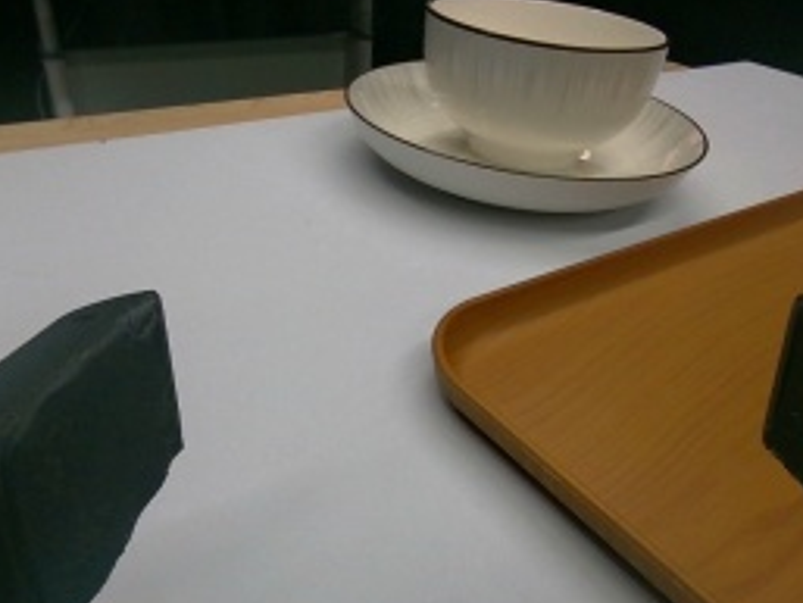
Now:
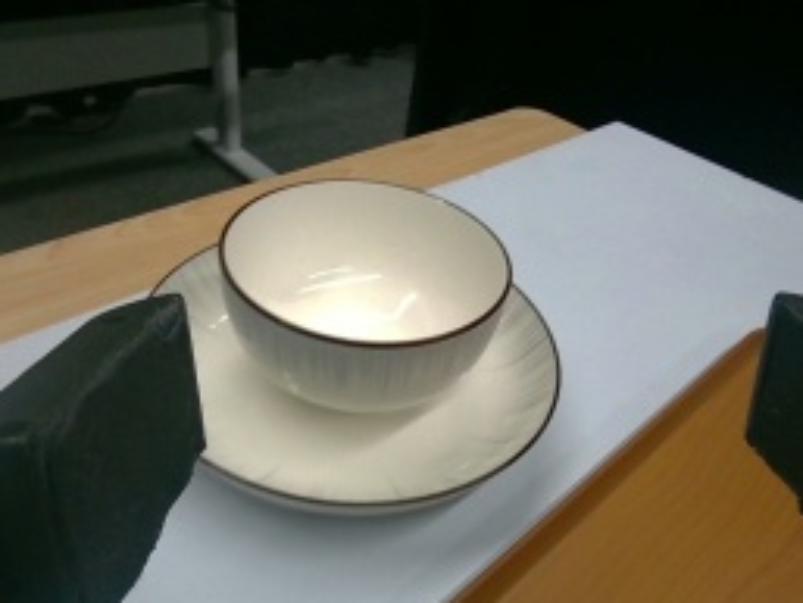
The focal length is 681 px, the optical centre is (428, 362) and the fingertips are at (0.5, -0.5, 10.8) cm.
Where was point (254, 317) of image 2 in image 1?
[461, 34]
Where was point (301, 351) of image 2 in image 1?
[497, 58]
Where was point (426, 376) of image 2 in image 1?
[597, 94]
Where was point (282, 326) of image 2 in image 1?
[483, 35]
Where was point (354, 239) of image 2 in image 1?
[531, 18]
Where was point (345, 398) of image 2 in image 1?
[526, 121]
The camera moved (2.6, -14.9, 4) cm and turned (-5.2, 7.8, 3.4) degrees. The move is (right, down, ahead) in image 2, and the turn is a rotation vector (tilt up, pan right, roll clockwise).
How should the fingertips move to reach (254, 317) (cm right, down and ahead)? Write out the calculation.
In image 1: (461, 34)
Lens distortion: small
With the camera's turn undone = (461, 34) rotated by (5.2, -7.8, -3.4) degrees = (345, -46)
Parallax in y = -46 − 317 = -363 px
Pixels from centre = -46 − 362 = -408 px
Depth = (focal length × move down − pixels from centre × move ahead) ÷ parallax = (681 × (-14.9) − (-408) × 4) ÷ (-363) = (-10146.9 − (-1632)) ÷ (-363) = -8514.9 ÷ (-363) = 23.5 cm
Right of the camera = (x − centre x) × depth ÷ focal length = (254 − 428) × 23.5 ÷ 681 = -6.0 cm
Down from the camera = (y − centre y) × depth ÷ focal length = (317 − 362) × 23.5 ÷ 681 = -1.6 cm
From the fingertips = (right, down, depth) − fingertips = (-6.0, -1.6, 23.5) − (0.5, -0.5, 10.8) = (-6.5, -1.1, 12.7) cm
Between the fingers? no
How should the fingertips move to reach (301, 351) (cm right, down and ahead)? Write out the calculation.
In image 1: (497, 58)
Lens distortion: small
With the camera's turn undone = (497, 58) rotated by (5.2, -7.8, -3.4) degrees = (384, -19)
Parallax in y = -19 − 351 = -370 px
Pixels from centre = -19 − 362 = -381 px
Depth = (focal length × move down − pixels from centre × move ahead) ÷ parallax = (681 × (-14.9) − (-381) × 4) ÷ (-370) = (-10146.9 − (-1524)) ÷ (-370) = -8622.9 ÷ (-370) = 23.3 cm
Right of the camera = (x − centre x) × depth ÷ focal length = (301 − 428) × 23.3 ÷ 681 = -4.3 cm
Down from the camera = (y − centre y) × depth ÷ focal length = (351 − 362) × 23.3 ÷ 681 = -0.4 cm
From the fingertips = (right, down, depth) − fingertips = (-4.3, -0.4, 23.3) − (0.5, -0.5, 10.8) = (-4.8, 0.1, 12.5) cm
Between the fingers? no
